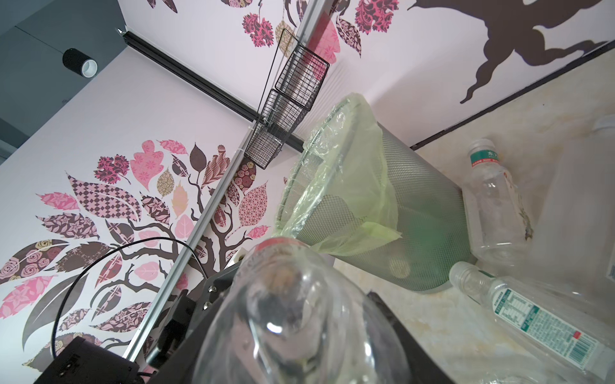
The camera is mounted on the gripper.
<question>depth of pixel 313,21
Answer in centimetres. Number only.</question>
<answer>45.4</answer>
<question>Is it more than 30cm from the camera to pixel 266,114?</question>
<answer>yes</answer>
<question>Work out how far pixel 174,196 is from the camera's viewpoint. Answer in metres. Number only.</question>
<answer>0.667</answer>
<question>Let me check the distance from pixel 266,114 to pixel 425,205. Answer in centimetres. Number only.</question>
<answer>60.2</answer>
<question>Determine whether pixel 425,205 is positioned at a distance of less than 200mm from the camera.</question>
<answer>no</answer>
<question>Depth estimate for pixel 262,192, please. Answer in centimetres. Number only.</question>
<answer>77.2</answer>
